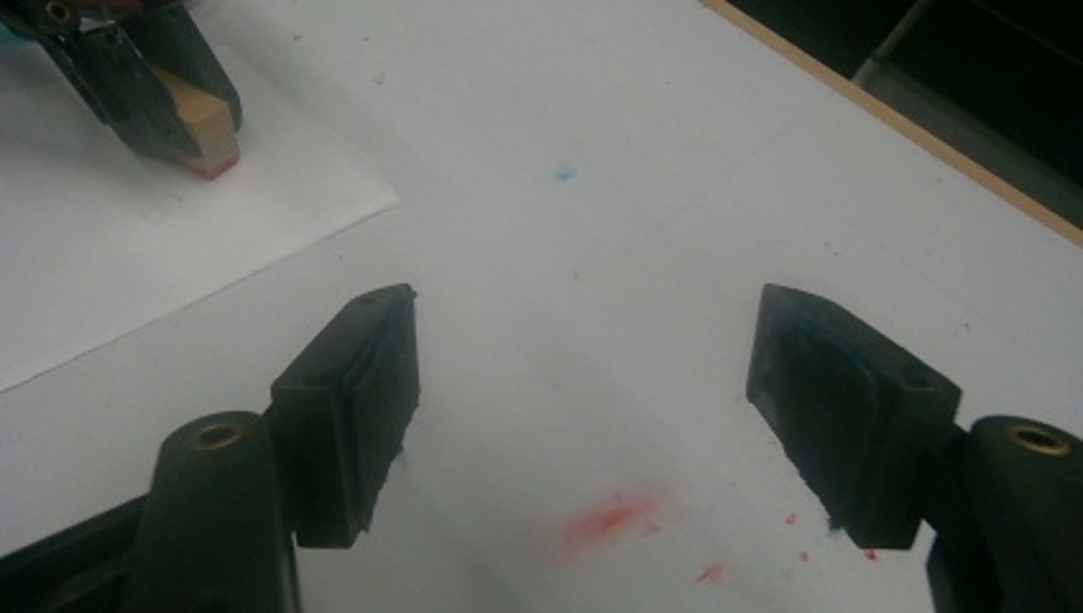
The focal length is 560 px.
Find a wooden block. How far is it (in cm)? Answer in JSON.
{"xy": [205, 113], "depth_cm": 17.4}
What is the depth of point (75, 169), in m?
0.17
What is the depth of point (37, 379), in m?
0.14
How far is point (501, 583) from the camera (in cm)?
13.6
